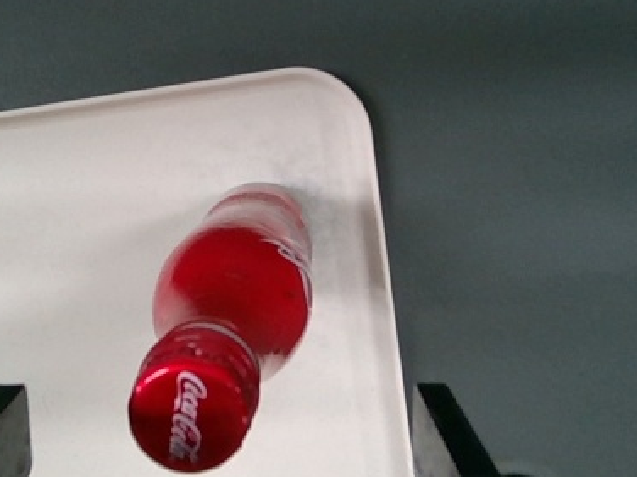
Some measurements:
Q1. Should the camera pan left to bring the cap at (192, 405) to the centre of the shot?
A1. yes

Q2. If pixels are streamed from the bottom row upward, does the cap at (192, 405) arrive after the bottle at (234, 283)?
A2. no

